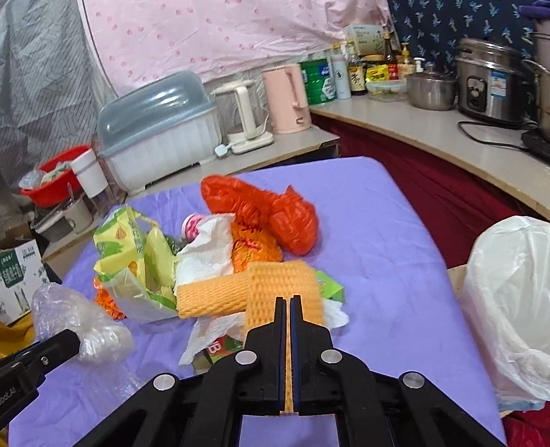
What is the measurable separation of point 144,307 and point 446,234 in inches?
28.03

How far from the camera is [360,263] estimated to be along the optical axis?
0.313 meters

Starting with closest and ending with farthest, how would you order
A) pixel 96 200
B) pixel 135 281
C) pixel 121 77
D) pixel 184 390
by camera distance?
pixel 184 390 < pixel 135 281 < pixel 96 200 < pixel 121 77

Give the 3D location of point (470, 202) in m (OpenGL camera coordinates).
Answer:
(0.428, 0.055, -0.460)

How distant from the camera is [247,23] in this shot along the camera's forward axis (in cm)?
77.9

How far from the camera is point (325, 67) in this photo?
2.867 ft

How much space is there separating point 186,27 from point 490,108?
101.8 centimetres

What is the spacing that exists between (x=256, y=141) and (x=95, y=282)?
63.0 centimetres

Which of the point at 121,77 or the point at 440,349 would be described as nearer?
the point at 440,349

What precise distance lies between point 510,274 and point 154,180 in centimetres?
89.0

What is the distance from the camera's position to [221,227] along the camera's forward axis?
0.281 metres

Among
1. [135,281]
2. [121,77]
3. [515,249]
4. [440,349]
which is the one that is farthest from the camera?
[121,77]

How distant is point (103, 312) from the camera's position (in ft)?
0.527

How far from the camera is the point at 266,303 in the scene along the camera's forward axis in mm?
196

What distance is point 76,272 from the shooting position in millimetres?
427

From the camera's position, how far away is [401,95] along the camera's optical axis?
2.725 ft

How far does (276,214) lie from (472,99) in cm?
70.6

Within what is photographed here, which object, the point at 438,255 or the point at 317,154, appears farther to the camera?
the point at 317,154

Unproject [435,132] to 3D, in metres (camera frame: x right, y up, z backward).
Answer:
(0.389, 0.232, -0.530)

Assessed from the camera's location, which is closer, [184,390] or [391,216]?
[184,390]

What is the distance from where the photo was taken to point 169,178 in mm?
793

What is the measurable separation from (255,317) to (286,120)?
0.793 meters

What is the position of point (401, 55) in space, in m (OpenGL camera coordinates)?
(0.528, 0.741, -0.867)
